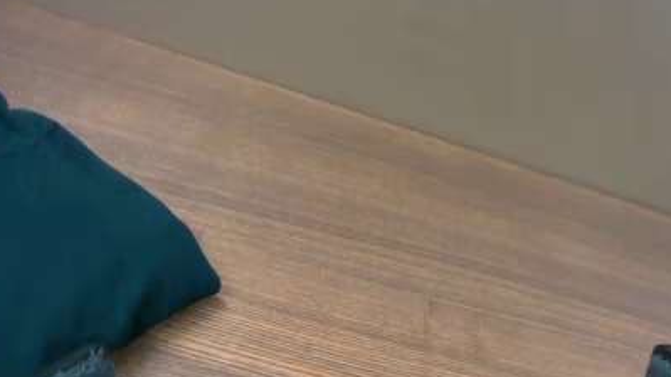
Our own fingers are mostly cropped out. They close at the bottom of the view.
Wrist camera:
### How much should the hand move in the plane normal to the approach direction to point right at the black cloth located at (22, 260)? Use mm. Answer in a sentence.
The gripper should go 182 millimetres to the left and 84 millimetres down.

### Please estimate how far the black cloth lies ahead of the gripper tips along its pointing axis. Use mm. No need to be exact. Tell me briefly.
About 156 millimetres.

